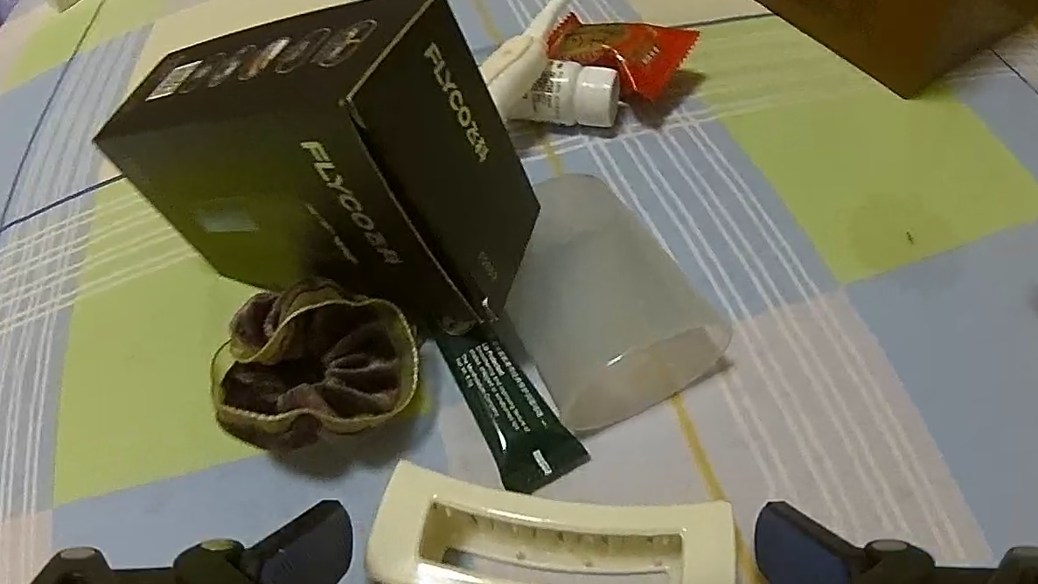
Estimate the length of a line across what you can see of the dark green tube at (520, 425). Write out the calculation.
Real size: about 5.6 cm
Opposite edges: (465, 331), (553, 482)
Apparent size = sqrt((553 - 465)^2 + (482 - 331)^2) = 175 px
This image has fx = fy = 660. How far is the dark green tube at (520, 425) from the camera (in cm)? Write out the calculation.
Distance from the camera = focal length * real size / apparent size = 660 * 5.6 / 175 = 21.1 cm
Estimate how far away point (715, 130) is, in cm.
28.4
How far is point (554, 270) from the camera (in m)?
0.215
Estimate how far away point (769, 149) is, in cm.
28.0
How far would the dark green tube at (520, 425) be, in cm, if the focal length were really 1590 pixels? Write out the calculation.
Distance from the camera = focal length * real size / apparent size = 1590 * 5.6 / 175 = 50.9 cm
